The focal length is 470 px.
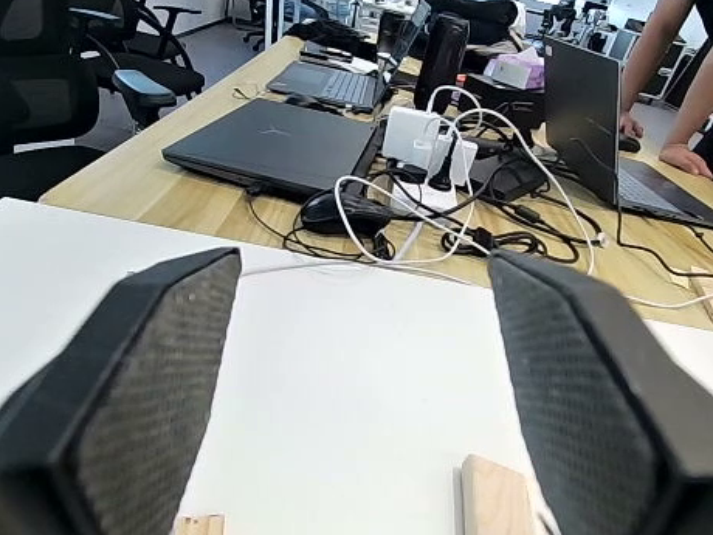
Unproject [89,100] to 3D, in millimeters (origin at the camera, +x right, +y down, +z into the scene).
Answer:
(-714, -448, 1260)

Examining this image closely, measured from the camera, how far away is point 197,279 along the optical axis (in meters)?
0.081

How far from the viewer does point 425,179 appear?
665mm

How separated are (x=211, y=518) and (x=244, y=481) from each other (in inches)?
1.03

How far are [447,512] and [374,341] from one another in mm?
146

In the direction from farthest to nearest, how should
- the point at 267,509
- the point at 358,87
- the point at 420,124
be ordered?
1. the point at 358,87
2. the point at 420,124
3. the point at 267,509

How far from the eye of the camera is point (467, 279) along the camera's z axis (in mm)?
520

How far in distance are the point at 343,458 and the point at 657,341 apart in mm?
269

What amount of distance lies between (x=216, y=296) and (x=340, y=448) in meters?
0.245

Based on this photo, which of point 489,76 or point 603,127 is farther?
point 489,76

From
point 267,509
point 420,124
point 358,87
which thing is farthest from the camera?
point 358,87

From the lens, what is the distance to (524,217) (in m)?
0.682

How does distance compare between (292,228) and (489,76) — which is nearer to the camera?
(292,228)

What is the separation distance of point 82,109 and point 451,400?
1.305 meters

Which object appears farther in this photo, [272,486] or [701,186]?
[701,186]

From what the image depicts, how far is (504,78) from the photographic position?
3.853 feet

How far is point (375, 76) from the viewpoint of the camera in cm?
128.3

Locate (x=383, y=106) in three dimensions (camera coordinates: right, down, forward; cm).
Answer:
(6.4, -38.3, 109.7)

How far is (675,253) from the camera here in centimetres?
69.1

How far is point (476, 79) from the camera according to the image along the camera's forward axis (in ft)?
3.862

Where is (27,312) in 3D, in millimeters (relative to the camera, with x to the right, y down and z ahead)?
(-242, 33, 354)

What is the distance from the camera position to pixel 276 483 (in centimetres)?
28.2

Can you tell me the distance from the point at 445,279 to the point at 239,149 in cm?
34.0
